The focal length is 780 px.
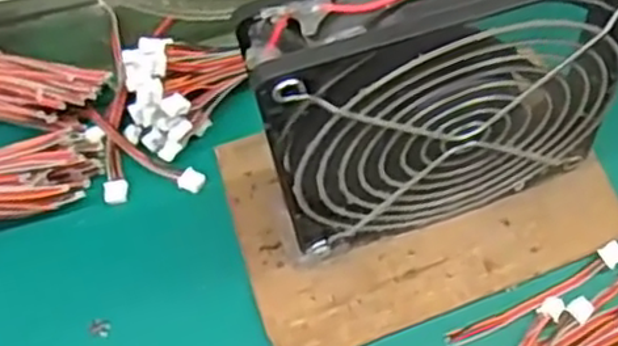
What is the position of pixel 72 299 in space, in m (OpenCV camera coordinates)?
(-0.083, 0.045, 0.309)

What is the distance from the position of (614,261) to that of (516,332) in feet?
0.15

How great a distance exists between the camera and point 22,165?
0.31 meters

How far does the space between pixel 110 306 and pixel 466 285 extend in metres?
0.13

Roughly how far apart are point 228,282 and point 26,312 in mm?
72

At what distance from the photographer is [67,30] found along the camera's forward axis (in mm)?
375

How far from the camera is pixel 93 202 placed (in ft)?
1.06

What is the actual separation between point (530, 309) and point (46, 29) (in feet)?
0.80

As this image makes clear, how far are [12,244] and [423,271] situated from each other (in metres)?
0.15

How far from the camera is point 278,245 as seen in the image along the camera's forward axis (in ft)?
1.01

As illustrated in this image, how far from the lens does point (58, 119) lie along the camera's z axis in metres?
0.34

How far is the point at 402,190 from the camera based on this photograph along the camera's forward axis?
0.27 metres

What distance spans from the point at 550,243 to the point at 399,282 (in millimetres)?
60

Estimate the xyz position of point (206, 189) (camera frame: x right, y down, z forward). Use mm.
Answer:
(-39, 6, 322)

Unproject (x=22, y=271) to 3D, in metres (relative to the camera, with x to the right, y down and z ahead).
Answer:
(-0.103, 0.036, 0.317)

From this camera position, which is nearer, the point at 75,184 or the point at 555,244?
the point at 555,244

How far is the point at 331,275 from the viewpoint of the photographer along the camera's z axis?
299 millimetres

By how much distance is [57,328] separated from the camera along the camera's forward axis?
305 millimetres

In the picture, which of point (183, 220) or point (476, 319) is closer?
point (476, 319)

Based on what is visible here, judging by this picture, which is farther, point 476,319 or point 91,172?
point 91,172

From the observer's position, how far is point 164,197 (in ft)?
1.06
